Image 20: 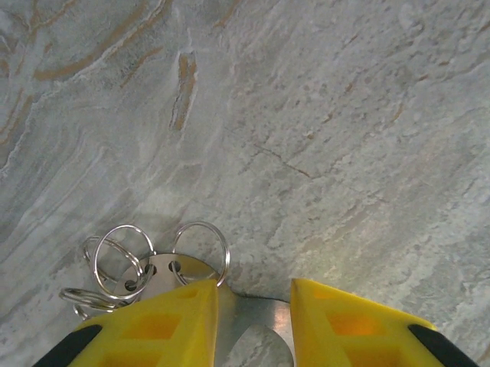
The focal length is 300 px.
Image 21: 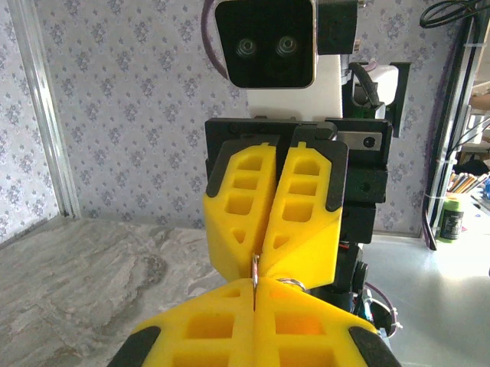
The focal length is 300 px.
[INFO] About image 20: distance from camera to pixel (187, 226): 0.10 m
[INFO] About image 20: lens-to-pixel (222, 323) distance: 0.11 m
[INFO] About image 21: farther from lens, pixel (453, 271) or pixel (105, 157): pixel (105, 157)
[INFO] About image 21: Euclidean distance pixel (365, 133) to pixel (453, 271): 0.63 m
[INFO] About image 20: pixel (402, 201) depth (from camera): 0.09 m
